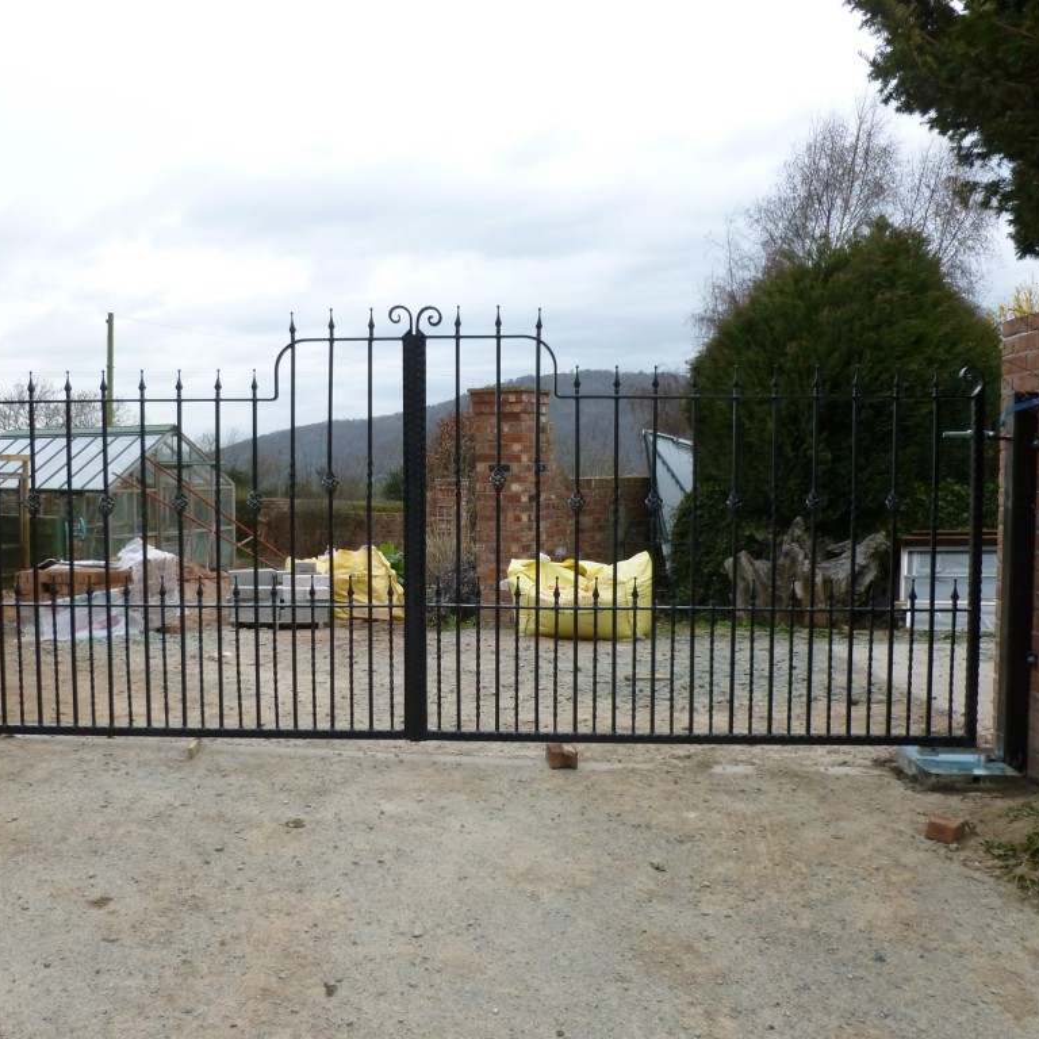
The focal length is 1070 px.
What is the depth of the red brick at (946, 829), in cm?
412.9
